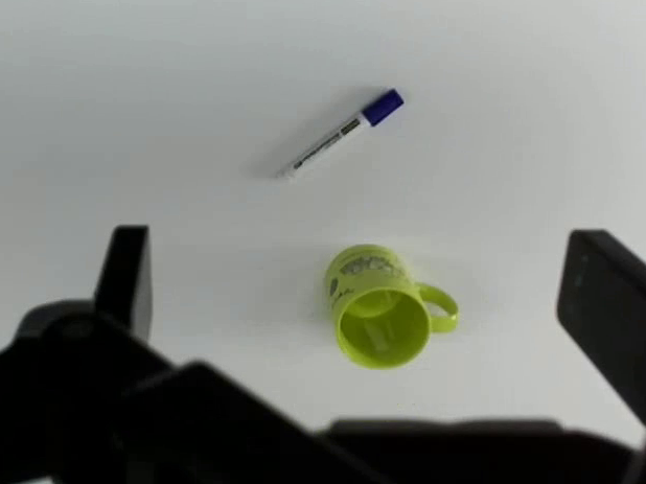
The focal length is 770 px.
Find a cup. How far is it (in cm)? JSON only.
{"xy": [387, 324], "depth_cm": 73.3}
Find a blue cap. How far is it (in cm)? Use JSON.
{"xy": [383, 107], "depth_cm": 71.3}
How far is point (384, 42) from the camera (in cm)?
70.5
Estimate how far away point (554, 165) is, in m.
0.740
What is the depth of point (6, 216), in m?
0.771
